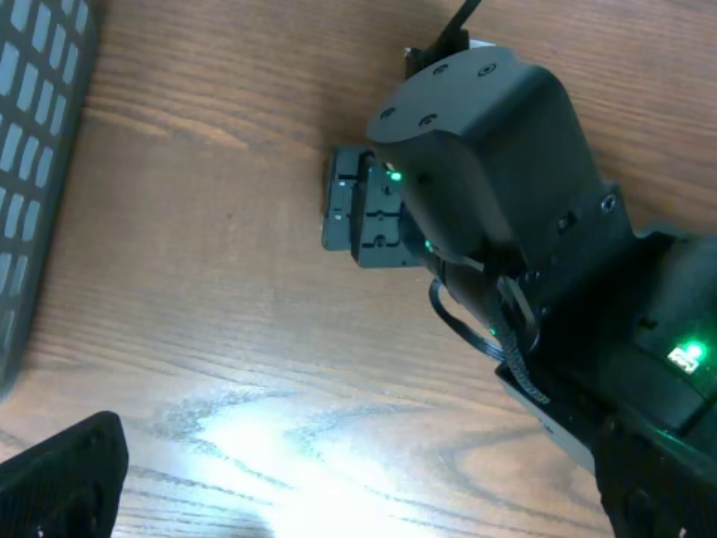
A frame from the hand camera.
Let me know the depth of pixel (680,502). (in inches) ~2.8 in
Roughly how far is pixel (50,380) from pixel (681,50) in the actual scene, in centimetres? ~58.5 cm
